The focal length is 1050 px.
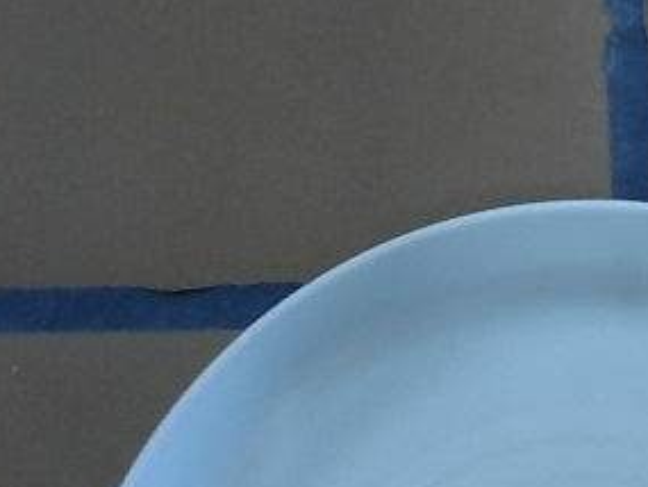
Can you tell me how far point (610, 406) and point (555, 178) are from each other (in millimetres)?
49

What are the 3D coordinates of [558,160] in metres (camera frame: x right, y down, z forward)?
(0.048, -0.017, 0.213)

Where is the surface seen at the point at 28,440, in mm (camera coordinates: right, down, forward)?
(-61, 41, 229)

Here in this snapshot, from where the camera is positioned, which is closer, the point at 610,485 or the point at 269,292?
the point at 610,485

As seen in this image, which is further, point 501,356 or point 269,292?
point 269,292

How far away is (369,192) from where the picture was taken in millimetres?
223

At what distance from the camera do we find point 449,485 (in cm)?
19.8

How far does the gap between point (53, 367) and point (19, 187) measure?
42 millimetres

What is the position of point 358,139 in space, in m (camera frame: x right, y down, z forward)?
(0.007, -0.022, 0.227)

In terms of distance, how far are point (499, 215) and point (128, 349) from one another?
8.5 centimetres

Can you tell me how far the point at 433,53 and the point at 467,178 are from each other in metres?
0.03

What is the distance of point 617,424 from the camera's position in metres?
0.19

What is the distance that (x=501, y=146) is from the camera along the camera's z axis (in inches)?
8.56

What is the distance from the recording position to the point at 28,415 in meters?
0.23

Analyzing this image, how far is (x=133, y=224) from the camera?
0.773 feet

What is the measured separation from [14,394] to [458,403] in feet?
0.31

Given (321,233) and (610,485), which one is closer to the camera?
(610,485)

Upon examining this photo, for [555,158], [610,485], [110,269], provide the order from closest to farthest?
1. [610,485]
2. [555,158]
3. [110,269]

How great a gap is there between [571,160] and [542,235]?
27mm

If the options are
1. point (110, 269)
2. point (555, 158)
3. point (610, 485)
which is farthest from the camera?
point (110, 269)

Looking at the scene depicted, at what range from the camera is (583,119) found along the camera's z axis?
214mm

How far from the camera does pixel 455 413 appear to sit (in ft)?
0.66

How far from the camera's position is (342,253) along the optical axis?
0.726ft
